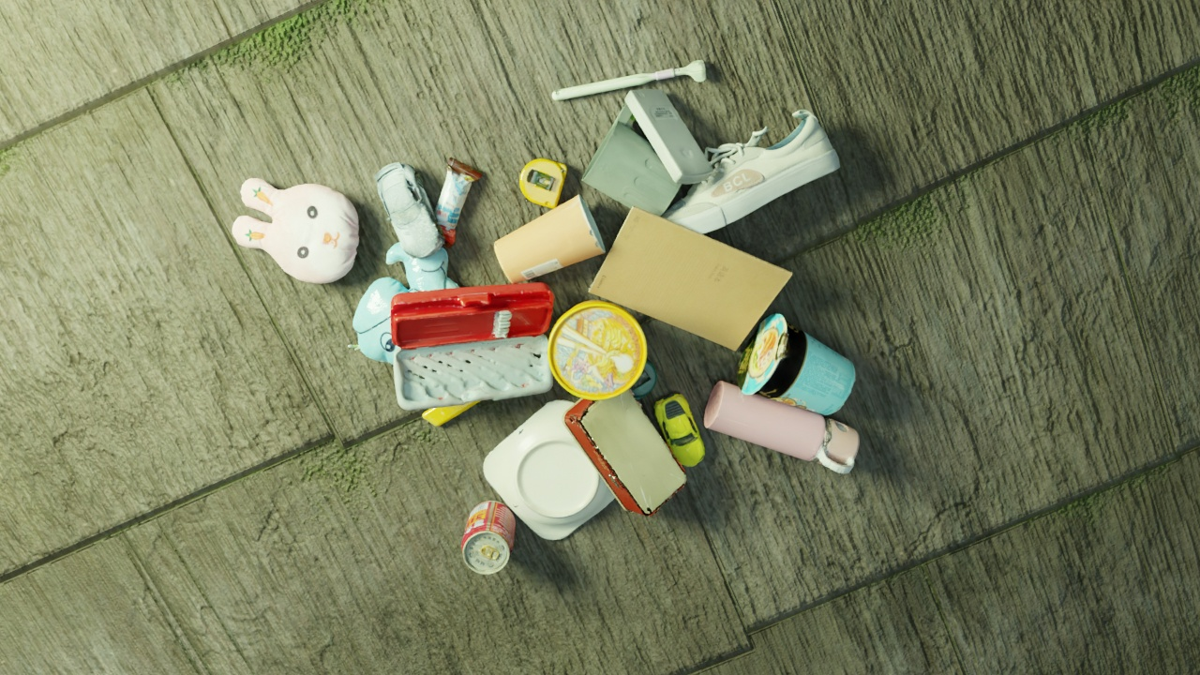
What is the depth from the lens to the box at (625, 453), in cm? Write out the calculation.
Edges: (580, 400), (656, 510)
Physical span across the view ≈ 17.4 cm
Span in pixels = √((656 - 580)² + (510 - 400)²) = 134 px
Focal length ≈ 860 px
Distance from the camera = focal length × physical span / span in pixels = 860 × 17.4 / 134 = 111.7 cm
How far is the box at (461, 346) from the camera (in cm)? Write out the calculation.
Edges: (393, 343), (548, 343)
Physical span across the view ≈ 19.3 cm
Span in pixels = 548 - 393 = 155 px
Distance from the camera = focal length × physical span / span in pixels = 860 × 19.3 / 155 = 107.1 cm
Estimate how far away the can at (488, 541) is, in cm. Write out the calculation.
Edges: (488, 500), (488, 574)
Physical span across the view ≈ 9.8 cm
Span in pixels = 574 - 500 = 74 px
Distance from the camera = focal length × physical span / span in pixels = 860 × 9.8 / 74 = 113.9 cm
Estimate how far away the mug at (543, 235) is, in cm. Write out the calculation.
Edges: (498, 262), (595, 221)
Physical span across the view ≈ 13.1 cm
Span in pixels = √((595 - 498)² + (262 - 221)²) = 105 px
Distance from the camera = focal length × physical span / span in pixels = 860 × 13.1 / 105 = 107.3 cm
